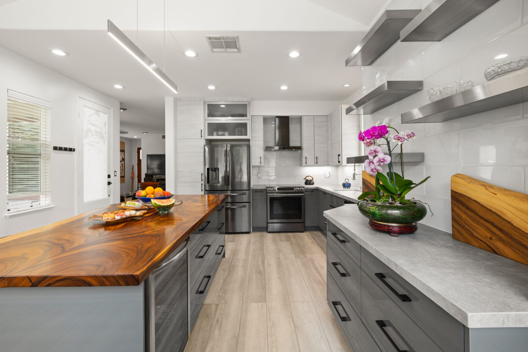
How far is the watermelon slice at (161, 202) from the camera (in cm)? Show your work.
Opposite edges: (151, 202), (174, 201)
Actual span ≈ 17.9 cm
Apparent span = √((174 - 151)² + (202 - 201)²) = 23 px
Focal length ≈ 240 px
Distance from the camera = focal length × actual span / apparent span = 240 × 17.9 / 23 = 186.8 cm
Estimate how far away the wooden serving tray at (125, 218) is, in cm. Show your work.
Opposite edges: (87, 218), (144, 214)
Actual span ≈ 38.8 cm
Apparent span = √((144 - 87)² + (218 - 214)²) = 57 px
Distance from the camera = focal length × actual span / apparent span = 240 × 38.8 / 57 = 163.4 cm
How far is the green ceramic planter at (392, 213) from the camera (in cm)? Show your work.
Opposite edges: (359, 210), (426, 213)
Actual span ≈ 34.7 cm
Apparent span = √((426 - 359)² + (213 - 210)²) = 67 px
Distance from the camera = focal length × actual span / apparent span = 240 × 34.7 / 67 = 124.3 cm
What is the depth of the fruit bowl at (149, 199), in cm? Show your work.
Opposite edges: (136, 197), (173, 195)
Actual span ≈ 34.8 cm
Apparent span = √((173 - 136)² + (197 - 195)²) = 37 px
Distance from the camera = focal length × actual span / apparent span = 240 × 34.8 / 37 = 225.7 cm
